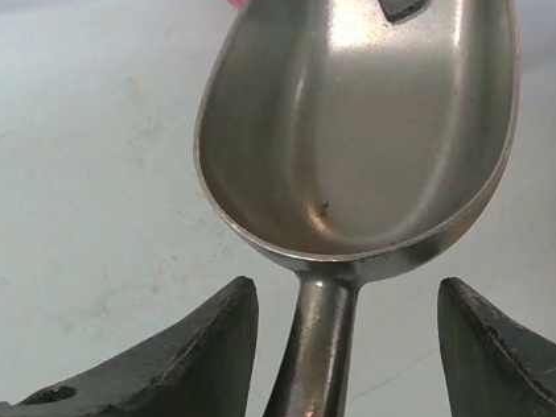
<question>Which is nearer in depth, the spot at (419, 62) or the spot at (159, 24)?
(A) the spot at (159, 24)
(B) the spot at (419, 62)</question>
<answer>B</answer>
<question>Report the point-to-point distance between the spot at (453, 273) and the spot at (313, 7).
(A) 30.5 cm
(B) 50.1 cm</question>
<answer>A</answer>
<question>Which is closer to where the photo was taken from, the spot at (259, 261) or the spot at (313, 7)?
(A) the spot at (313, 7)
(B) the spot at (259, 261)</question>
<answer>A</answer>
